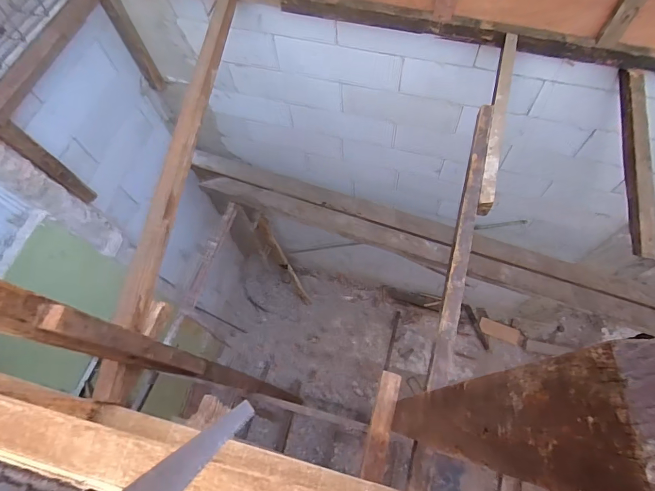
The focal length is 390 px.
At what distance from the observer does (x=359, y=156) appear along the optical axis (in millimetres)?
2236

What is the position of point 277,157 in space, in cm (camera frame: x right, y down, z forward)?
(-30.0, -55.3, 244.3)

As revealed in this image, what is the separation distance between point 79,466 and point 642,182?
4.823 feet

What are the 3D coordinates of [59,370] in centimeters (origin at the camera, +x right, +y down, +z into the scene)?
(-112.1, 52.7, 171.6)

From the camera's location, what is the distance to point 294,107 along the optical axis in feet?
6.79

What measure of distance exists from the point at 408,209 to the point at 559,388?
227.6 cm

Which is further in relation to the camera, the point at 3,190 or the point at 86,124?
the point at 86,124

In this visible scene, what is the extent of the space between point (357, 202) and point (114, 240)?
1277 millimetres

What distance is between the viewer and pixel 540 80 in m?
1.50

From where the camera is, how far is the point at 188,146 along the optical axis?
3.997ft

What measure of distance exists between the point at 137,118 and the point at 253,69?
2.197ft

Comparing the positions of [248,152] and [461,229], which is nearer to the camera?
[461,229]

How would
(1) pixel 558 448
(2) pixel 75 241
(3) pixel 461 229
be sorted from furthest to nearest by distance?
(2) pixel 75 241 → (3) pixel 461 229 → (1) pixel 558 448

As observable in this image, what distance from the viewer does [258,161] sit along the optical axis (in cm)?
247.5

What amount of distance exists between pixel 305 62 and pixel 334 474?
1677 mm

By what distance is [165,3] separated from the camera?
5.603ft

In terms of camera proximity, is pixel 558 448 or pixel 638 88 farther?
pixel 638 88

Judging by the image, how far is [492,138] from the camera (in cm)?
113.7

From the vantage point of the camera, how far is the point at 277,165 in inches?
97.47

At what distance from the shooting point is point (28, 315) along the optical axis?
0.63 m

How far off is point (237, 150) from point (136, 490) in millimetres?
2157

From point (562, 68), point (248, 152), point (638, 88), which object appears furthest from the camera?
point (248, 152)

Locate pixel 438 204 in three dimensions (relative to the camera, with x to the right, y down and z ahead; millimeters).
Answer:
(662, -248, 2244)
